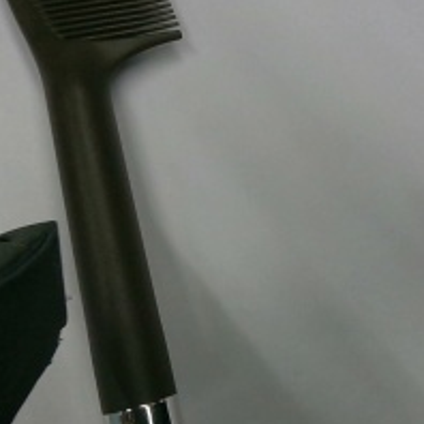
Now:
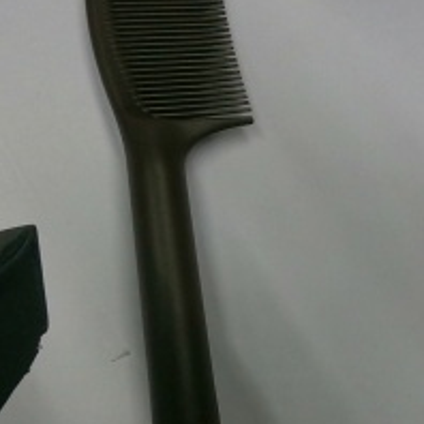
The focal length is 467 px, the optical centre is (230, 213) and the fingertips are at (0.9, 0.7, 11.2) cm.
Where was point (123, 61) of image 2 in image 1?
out of view
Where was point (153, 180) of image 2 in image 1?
[74, 109]
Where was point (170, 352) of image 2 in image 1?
[104, 282]
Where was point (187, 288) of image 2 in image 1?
[118, 214]
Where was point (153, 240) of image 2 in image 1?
[76, 169]
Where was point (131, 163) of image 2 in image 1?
[48, 92]
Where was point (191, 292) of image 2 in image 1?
[124, 218]
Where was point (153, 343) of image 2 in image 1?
[85, 273]
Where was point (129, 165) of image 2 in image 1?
[47, 95]
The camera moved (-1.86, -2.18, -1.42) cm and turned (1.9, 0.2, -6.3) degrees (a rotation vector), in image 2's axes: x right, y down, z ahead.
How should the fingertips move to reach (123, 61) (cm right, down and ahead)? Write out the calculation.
Same point in image 1: out of view, so can't triangulate
Depth: about 16.7 cm
Right of the camera = (x - centre x) * depth / focal length = (123 - 230) * 16.7 / 467 = -3.8 cm
Down from the camera = (y - centre y) * depth / focal length = (61 - 213) * 16.7 / 467 = -5.4 cm
Offset = (right, down, depth) - fingertips = (-3.8, -5.4, 16.7) - (0.9, 0.7, 11.2) = (-4.7, -6.1, 5.5) cm
Is that point where the fingertips would close? no
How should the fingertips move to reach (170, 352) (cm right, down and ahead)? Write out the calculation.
Same point in image 1: (104, 282)
Lens distortion: small
With the camera's turn undone = (104, 282) rotated by (-1.9, -0.2, 6.3) degrees = (94, 283)
Shift in x = 94 - 170 = -76 px
Pixels from centre = 94 - 230 = -136 px
Depth = (focal length * move right - pixels from centre * move ahead) / shift = (467 * (-1.86) - (-136) * (-1.42)) / (-76) = (-868.62 - 193.12) / (-76) = -1061.74 / (-76) = 14.0 cm
Right of the camera = (x - centre x) * depth / focal length = (170 - 230) * 14.0 / 467 = -1.8 cm
Down from the camera = (y - centre y) * depth / focal length = (352 - 213) * 14.0 / 467 = 4.2 cm
Offset = (right, down, depth) - fingertips = (-1.8, 4.2, 14.0) - (0.9, 0.7, 11.2) = (-2.7, 3.5, 2.8) cm
Is that point where the fingertips would close? no
